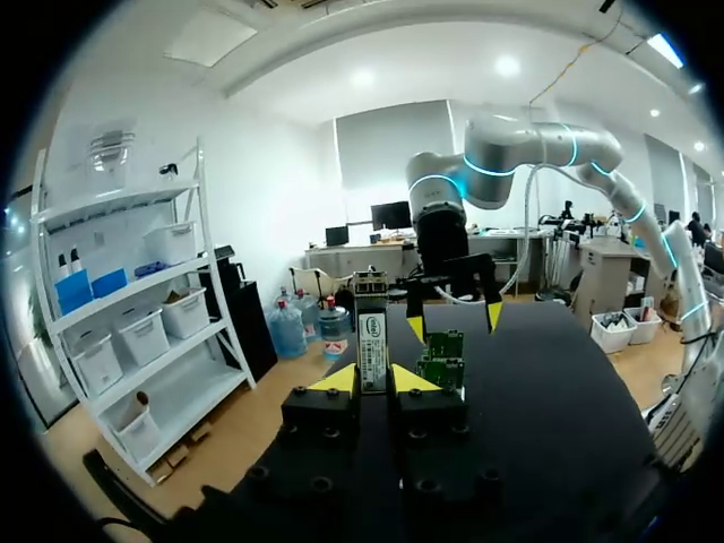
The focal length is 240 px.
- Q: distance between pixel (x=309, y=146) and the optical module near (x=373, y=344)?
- 11.5 ft.
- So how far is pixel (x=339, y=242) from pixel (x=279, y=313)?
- 4.5 ft.
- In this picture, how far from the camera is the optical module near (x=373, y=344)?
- 0.3 ft.
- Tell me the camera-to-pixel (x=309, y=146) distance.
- 9.6 ft.
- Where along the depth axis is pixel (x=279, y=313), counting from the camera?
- 6.0 ft.
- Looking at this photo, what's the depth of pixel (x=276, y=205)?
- 8.0 ft.
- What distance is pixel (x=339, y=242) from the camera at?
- 9.6 ft.
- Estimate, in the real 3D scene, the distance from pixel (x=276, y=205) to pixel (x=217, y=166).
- 2.9 ft.
